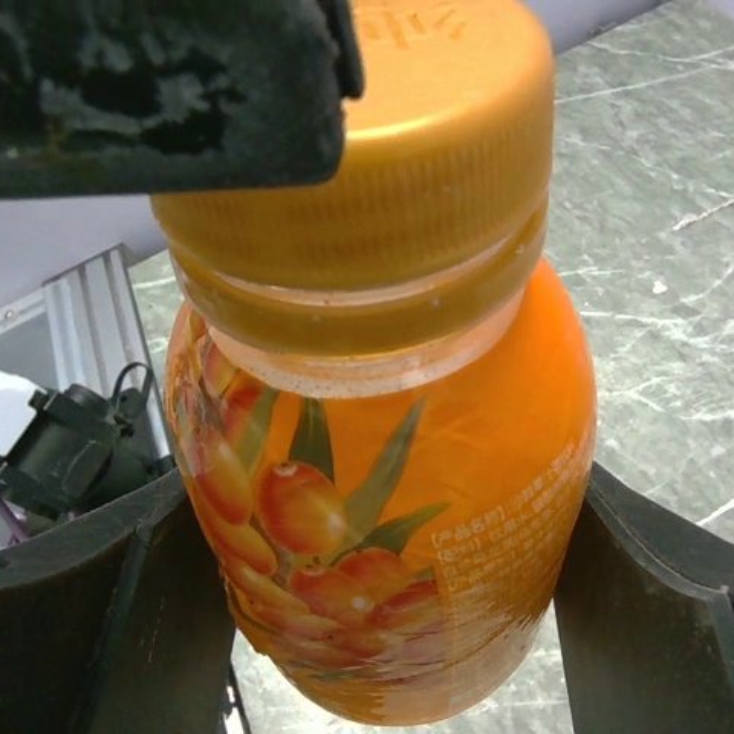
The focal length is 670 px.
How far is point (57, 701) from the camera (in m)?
0.068
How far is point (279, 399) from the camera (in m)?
0.072
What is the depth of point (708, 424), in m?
0.493
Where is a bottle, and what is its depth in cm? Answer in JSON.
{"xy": [379, 370], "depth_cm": 6.7}
